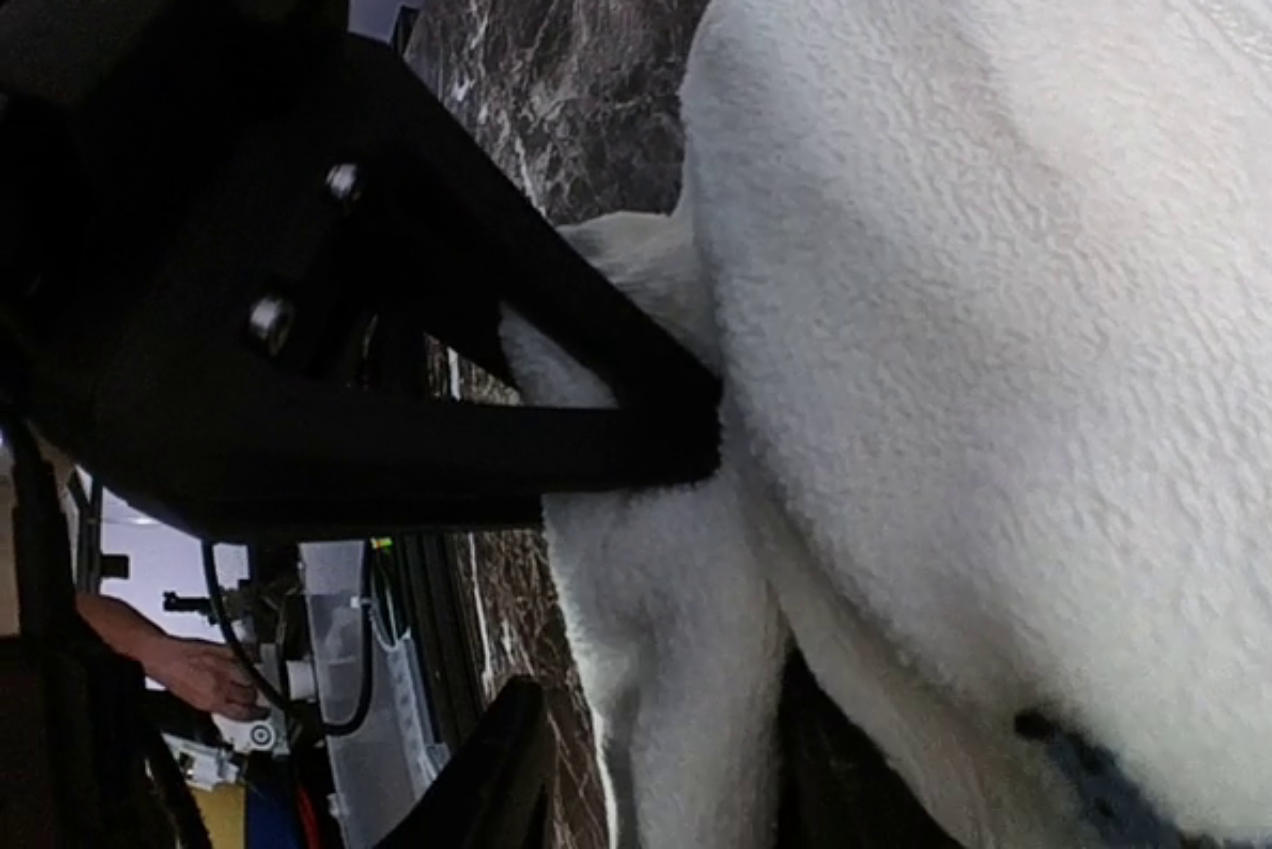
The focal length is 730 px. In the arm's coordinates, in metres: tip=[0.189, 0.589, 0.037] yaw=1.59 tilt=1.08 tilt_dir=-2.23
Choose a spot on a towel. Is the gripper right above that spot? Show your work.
Towel: pixel (1018, 219)
Going straight down, the gripper lands at: (666, 709)
Gap right in the picture ≈ 0.047 m
Gap up in the picture ≈ 0.061 m
Picture right, in the arm's axes = (cos(yaw), sin(yaw)) = (cos(1.59), sin(1.59)) = (-0.019, 1.000)
Picture up, in the arm's axes = (-sin(yaw), cos(yaw)) = (-1.000, -0.019)
Move = gap right · picture right + gap up · picture up = 0.047 · (-0.019, 1.000) + 0.061 · (-1.000, -0.019) = (-0.062, 0.046) m
Goal = tip + move = (0.189, 0.589) + (-0.062, 0.046) = (0.127, 0.635) m
Distance to move = √((-0.062)² + 0.046²) = 0.077 m
Lined up (within 0.02 m)? 0.077 ≥ 0.02, so no
